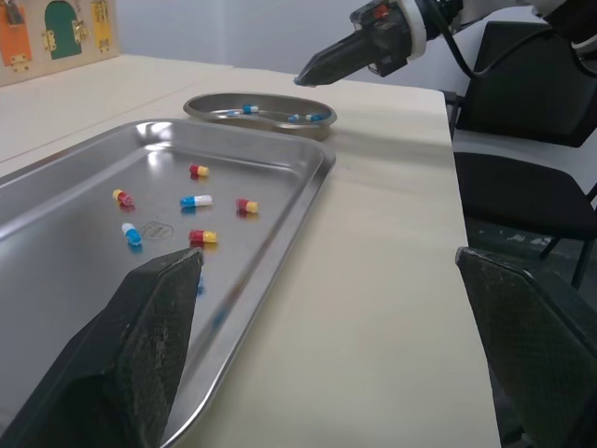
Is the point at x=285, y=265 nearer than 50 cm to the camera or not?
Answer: yes
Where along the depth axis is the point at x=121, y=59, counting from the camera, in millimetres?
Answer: 715
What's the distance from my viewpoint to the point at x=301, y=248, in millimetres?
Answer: 243
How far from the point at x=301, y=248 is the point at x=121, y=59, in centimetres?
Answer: 68.3
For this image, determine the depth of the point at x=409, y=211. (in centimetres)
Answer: 29.3
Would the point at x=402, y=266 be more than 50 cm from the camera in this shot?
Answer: no
